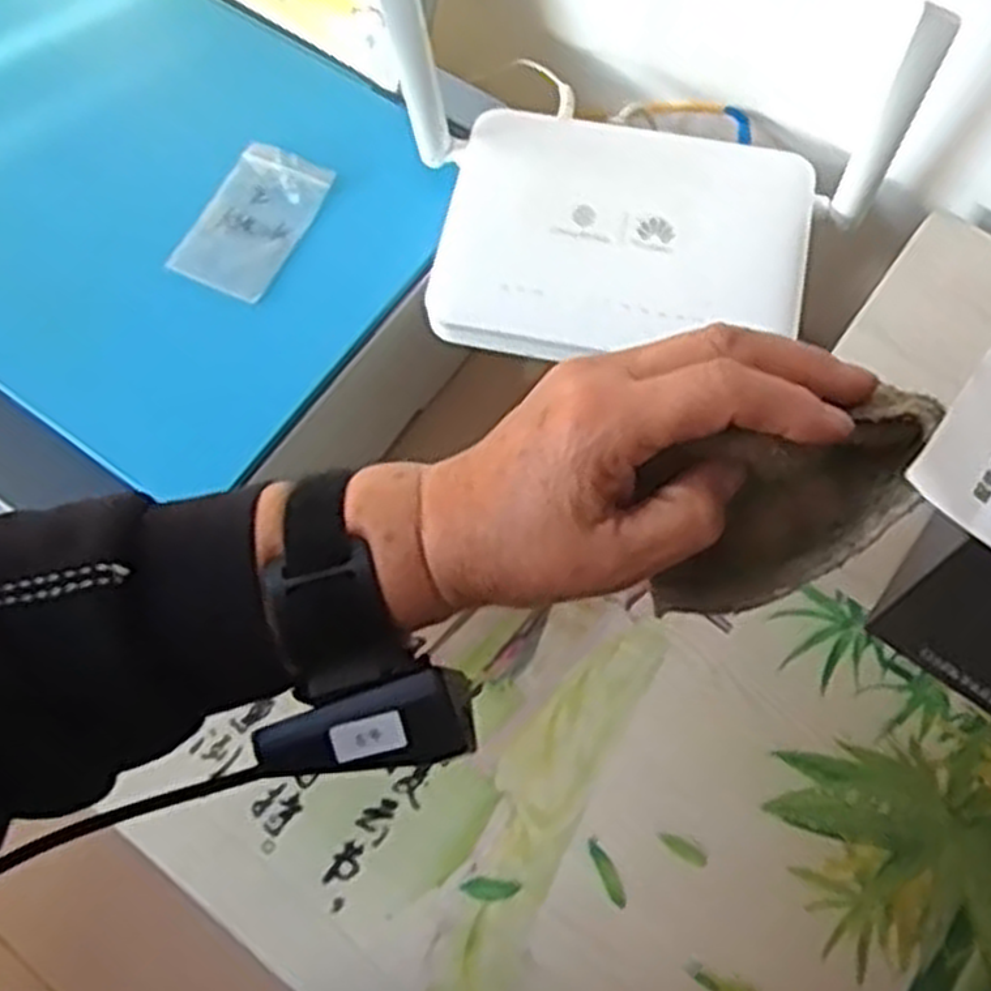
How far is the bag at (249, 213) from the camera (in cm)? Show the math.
Endpoints: (295, 154), (206, 287)
Actual span ≈ 8.9 cm
Span in the image = sqrt((295 - 206)^2 + (287 - 154)^2) = 160 px
Focal length ≈ 1050 px
Distance from the camera = focal length * actual span / span in the image = 1050 * 8.9 / 160 = 58.4 cm
